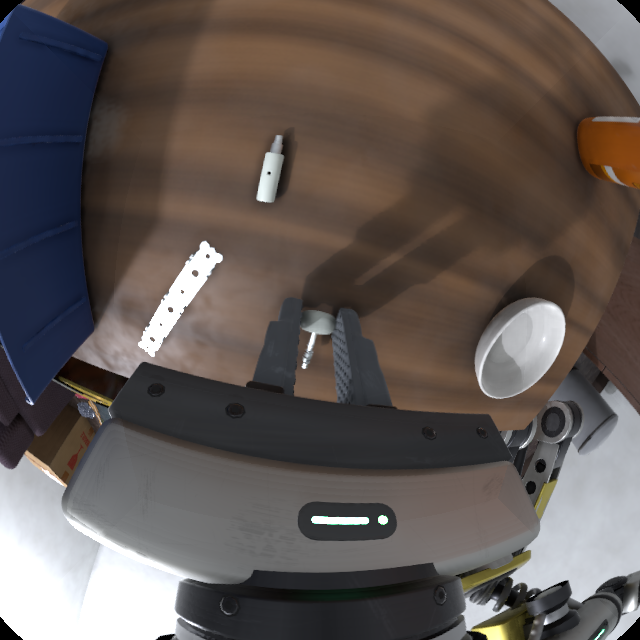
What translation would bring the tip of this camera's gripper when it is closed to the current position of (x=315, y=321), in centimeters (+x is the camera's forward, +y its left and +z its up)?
(-0.8, 0.1, -0.2)

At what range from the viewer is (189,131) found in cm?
10.6

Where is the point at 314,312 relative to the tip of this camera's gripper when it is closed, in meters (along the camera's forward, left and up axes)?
(-0.008, 0.002, 0.003)

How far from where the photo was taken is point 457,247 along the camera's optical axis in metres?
0.141

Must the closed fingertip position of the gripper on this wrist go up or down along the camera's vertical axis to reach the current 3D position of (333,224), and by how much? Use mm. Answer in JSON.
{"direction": "up", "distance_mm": 50}

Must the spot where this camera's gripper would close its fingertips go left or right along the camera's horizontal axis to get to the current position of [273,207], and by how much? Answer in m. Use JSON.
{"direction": "left", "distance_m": 0.024}

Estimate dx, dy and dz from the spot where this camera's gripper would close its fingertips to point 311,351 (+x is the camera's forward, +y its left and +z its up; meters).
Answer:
(0.006, 0.004, -0.020)

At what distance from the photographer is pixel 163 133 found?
104mm

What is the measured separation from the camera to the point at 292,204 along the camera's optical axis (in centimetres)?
13.0

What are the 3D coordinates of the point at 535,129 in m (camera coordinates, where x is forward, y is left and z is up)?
(0.096, -0.139, 0.123)

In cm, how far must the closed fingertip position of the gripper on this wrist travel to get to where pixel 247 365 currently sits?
6.8

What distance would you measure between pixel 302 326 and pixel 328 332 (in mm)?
15

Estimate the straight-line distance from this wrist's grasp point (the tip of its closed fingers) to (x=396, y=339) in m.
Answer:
0.058

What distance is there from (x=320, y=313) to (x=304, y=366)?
0.040 metres

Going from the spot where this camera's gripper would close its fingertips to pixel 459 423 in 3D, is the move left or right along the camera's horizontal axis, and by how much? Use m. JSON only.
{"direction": "right", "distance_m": 0.043}

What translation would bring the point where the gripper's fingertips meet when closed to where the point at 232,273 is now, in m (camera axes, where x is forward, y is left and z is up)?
(-0.004, 0.051, 0.026)

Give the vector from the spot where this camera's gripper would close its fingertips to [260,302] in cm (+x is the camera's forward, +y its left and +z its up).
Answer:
(0.5, 3.5, 1.0)

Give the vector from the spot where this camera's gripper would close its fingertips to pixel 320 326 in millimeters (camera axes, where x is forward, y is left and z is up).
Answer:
(-6, -2, -5)

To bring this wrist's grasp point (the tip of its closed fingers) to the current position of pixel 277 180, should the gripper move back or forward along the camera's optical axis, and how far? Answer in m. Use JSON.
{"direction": "back", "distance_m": 0.035}

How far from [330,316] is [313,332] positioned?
0.014m
